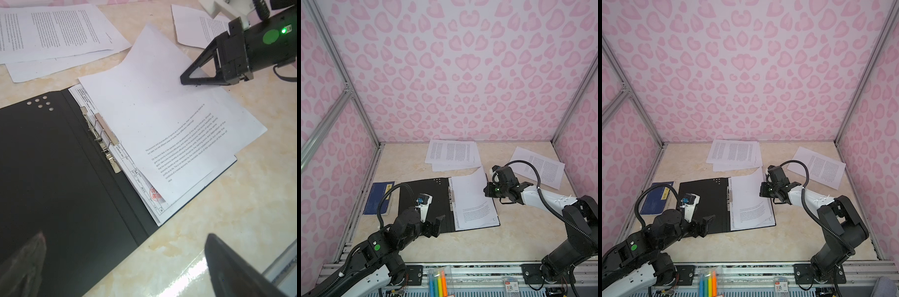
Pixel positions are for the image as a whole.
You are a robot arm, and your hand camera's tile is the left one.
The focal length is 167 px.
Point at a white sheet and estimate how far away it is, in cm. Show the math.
Pixel: (148, 103)
Opposite edges: (127, 55), (217, 168)
Apparent span = sqrt((217 - 127)^2 + (168 - 55)^2) = 144 px
Real span: about 31.4 cm
Depth = focal length * real span / apparent span = 167 * 31.4 / 144 = 36.4 cm
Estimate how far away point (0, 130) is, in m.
0.283
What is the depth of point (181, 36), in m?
0.501
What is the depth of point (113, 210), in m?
0.254
